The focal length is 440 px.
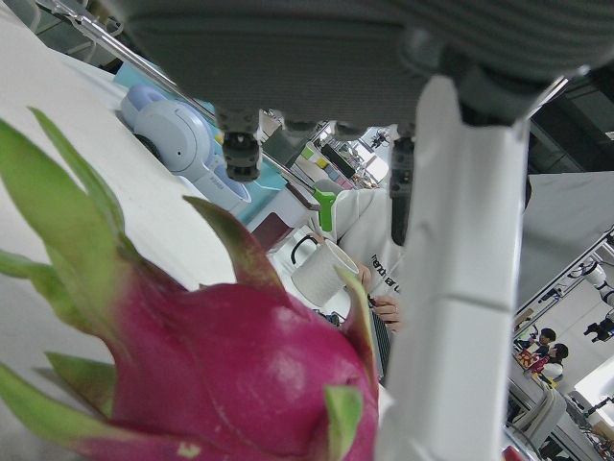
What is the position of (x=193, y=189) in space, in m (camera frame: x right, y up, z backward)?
(-0.131, 0.044, -0.502)

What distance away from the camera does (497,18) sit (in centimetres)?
5.8

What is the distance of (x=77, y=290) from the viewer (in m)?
0.148

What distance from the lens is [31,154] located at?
12.7cm

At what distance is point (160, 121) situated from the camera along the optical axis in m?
0.489

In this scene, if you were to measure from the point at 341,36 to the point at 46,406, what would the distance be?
12.2 cm

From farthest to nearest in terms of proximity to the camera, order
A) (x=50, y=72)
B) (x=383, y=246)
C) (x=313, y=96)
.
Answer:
1. (x=383, y=246)
2. (x=50, y=72)
3. (x=313, y=96)

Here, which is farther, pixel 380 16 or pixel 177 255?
pixel 177 255

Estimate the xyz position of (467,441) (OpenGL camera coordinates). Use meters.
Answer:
(0.024, -0.032, -0.066)

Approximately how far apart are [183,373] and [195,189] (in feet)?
1.276

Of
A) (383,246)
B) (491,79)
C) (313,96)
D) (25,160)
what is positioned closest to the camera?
(491,79)

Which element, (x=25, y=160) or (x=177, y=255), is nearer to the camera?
(x=25, y=160)

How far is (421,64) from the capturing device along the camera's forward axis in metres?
0.077

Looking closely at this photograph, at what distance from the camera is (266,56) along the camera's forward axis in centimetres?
8.1

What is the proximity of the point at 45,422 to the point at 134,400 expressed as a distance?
2.7 centimetres

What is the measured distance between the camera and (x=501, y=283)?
0.224ft

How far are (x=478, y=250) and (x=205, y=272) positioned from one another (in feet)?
1.045

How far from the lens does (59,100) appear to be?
0.416 metres

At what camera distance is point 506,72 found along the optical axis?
0.065 metres

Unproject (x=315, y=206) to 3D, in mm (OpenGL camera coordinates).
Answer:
(11, 38, -747)

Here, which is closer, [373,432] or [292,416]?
[292,416]

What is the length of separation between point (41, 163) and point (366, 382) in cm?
13.9

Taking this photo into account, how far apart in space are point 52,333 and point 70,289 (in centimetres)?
6.9
